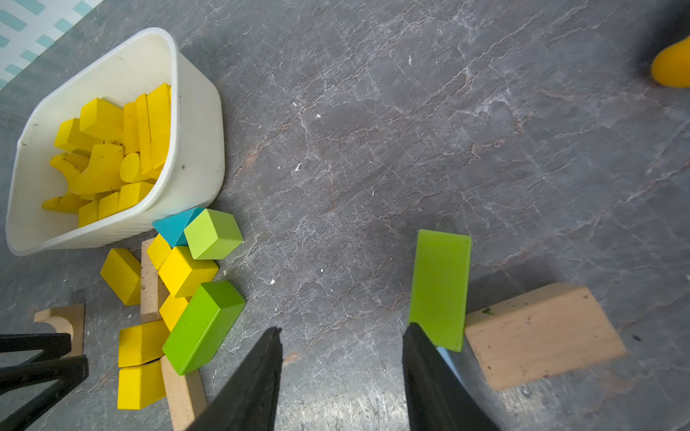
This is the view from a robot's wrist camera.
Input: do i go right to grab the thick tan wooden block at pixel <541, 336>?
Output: Yes.
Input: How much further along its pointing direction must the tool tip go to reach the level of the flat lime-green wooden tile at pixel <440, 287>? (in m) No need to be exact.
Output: Around 0.04 m forward.
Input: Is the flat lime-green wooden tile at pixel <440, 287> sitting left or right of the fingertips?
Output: I'd say right.
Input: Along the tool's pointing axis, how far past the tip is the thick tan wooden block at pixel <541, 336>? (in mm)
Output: Around 18 mm to go.
